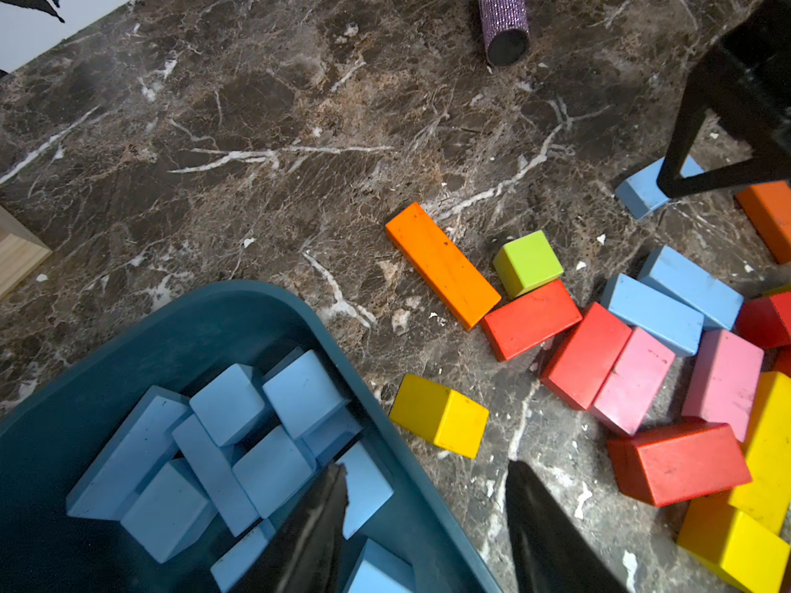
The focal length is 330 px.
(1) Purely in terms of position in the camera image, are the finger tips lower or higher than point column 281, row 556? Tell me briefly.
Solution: The finger tips are higher in the camera image.
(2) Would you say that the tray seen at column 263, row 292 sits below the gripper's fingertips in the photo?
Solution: No.
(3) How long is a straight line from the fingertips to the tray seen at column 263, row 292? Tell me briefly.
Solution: 4.4 in from the fingertips.
